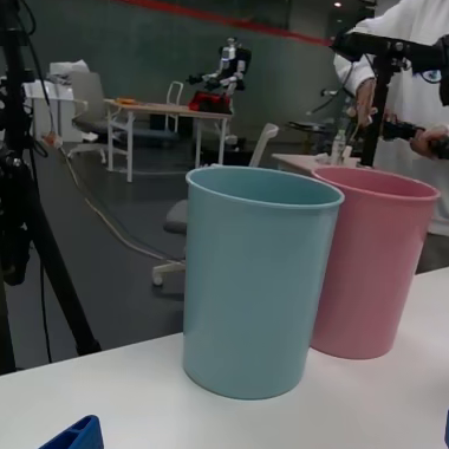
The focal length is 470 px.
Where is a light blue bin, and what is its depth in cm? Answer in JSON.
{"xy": [255, 261], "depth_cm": 39.0}
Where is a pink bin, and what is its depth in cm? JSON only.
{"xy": [381, 233], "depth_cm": 48.8}
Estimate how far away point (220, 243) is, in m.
0.388
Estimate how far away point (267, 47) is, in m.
5.273
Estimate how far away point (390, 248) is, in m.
0.499
